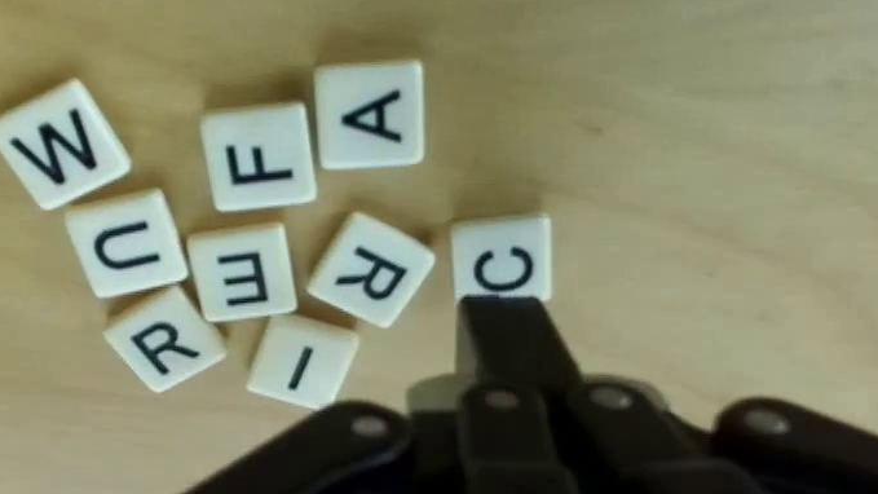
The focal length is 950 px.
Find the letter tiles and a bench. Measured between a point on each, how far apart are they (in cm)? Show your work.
Letter tiles: at (241, 273), depth: about 17.9 cm
Bench: at (794, 158), depth: about 17.7 cm
Difference in the image plane: about 10.6 cm
Depth difference = 17.9 - 17.7 = 0.2 cm
Distance = sqrt(difference in the image plane^2 + depth difference^2) = sqrt(10.6^2 + 0.2^2) = 10.6 cm
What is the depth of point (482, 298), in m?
0.165
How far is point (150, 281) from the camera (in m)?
0.179
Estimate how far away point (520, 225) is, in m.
0.180
